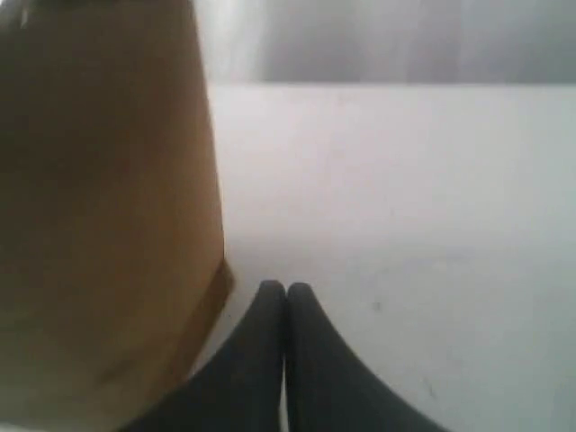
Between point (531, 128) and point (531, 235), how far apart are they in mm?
143

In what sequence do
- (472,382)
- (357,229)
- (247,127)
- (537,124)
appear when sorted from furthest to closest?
1. (247,127)
2. (537,124)
3. (357,229)
4. (472,382)

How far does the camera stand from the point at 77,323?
0.211 meters

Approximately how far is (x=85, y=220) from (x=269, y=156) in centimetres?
29.9

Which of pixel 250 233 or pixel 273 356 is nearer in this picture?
pixel 273 356

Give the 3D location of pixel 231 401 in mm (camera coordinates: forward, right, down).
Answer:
(65, -8, 30)

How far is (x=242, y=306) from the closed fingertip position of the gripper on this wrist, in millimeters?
240

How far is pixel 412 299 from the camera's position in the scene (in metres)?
0.336

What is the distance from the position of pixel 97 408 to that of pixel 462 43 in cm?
53.4

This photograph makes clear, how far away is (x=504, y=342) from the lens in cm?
30.5

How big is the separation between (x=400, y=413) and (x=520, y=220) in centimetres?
35.8

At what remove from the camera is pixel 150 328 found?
25.2 cm

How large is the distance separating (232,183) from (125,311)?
0.237 metres

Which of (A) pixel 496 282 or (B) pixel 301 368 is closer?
(B) pixel 301 368

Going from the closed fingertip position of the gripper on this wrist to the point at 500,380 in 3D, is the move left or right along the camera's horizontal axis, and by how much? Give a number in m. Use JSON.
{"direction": "right", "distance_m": 0.138}

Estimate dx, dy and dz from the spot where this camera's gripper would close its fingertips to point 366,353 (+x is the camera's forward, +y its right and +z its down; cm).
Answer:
(19.2, 5.6, 7.7)

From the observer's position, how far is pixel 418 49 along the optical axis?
0.566 m

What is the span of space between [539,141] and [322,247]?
0.242 m

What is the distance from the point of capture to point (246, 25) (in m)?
0.594

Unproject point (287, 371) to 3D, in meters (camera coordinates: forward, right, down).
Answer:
(0.099, 0.000, 0.039)

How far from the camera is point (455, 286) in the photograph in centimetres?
33.9

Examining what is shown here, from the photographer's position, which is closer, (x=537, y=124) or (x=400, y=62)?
(x=537, y=124)

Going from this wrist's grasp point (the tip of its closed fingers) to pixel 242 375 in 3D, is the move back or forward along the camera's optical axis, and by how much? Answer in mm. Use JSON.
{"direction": "back", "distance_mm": 47}

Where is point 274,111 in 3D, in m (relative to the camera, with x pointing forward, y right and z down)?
(0.536, -0.015, -0.104)

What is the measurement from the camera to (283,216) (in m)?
0.414

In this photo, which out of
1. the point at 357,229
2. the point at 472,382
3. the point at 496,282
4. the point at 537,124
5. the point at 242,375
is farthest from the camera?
the point at 537,124

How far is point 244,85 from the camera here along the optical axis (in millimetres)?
586
